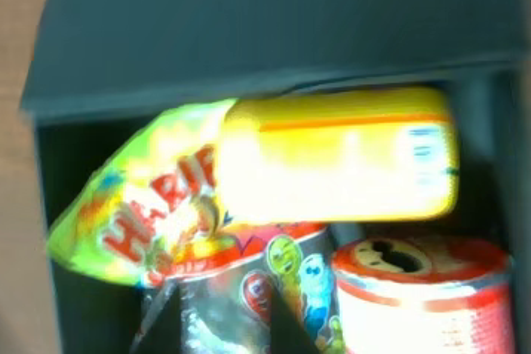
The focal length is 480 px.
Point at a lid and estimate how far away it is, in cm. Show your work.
Pixel: (423, 261)
Edge pixels: (332, 260), (508, 260)
Size in the image = 508 − 332 = 176 px
Real size ≈ 6.3 cm
Depth = focal length × real size / size in the image = 480 × 6.3 / 176 = 17.2 cm
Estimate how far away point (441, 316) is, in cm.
16.3
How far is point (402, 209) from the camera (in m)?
0.16
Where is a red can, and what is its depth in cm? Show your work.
Pixel: (423, 298)
Edge pixels: (342, 326), (509, 316)
Size in the image = √((509 − 342)² + (326 − 316)²) = 167 px
Real size ≈ 5.9 cm
Depth = focal length × real size / size in the image = 480 × 5.9 / 167 = 17.0 cm
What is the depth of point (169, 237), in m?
0.23
